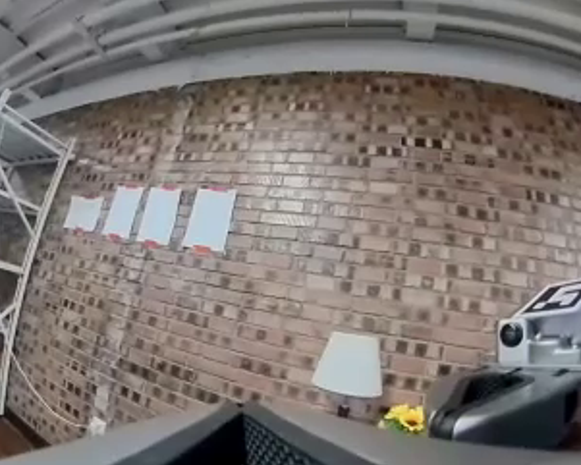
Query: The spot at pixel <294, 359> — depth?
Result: About 102.7 centimeters.
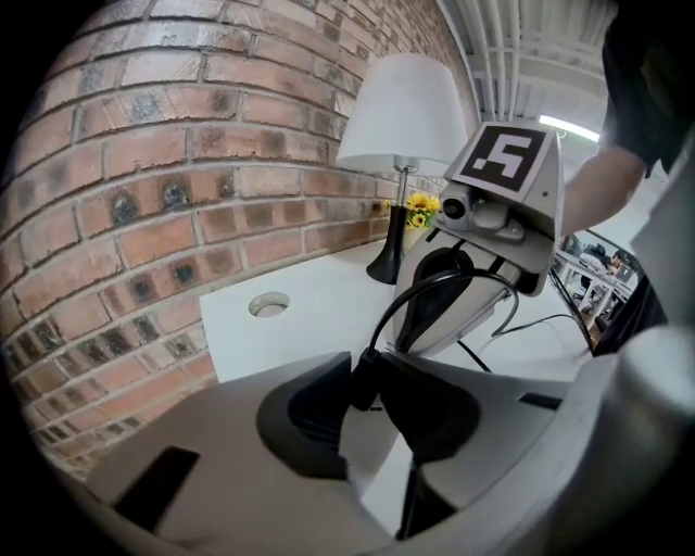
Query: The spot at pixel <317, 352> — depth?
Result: About 15.5 centimeters.
